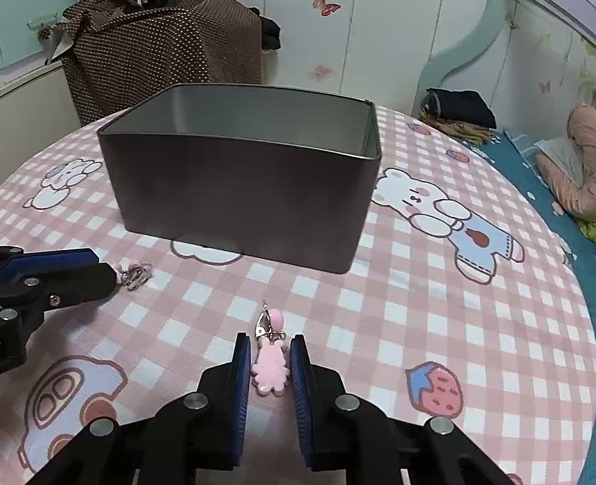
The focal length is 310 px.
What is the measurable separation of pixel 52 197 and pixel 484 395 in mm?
326

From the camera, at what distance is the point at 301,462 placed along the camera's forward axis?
9.2cm

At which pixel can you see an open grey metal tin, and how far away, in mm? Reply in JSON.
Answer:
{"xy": [242, 191], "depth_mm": 140}

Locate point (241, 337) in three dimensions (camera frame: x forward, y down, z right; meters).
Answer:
(0.115, 0.037, -0.022)

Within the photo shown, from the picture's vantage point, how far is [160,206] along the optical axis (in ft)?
0.507

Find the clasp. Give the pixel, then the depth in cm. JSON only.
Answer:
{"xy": [137, 274], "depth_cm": 14.9}

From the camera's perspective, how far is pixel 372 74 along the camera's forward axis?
130.4cm

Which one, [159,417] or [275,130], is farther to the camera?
[275,130]

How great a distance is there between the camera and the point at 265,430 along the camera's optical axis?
0.101m

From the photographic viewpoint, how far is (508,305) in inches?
6.22

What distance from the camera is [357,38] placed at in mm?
1191

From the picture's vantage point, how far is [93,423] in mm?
57

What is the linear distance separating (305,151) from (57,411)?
0.508 feet

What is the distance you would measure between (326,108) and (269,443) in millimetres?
193

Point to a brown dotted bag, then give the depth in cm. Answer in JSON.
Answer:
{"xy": [167, 47], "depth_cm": 62.1}

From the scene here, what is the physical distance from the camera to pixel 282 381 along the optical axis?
0.379 ft

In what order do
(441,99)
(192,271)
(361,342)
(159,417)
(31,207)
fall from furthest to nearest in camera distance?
(441,99), (31,207), (192,271), (361,342), (159,417)

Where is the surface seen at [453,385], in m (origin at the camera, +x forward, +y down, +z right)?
(0.119, 0.064, 0.075)

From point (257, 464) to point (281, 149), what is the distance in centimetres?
12.3

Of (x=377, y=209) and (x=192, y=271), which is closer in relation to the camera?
(x=192, y=271)
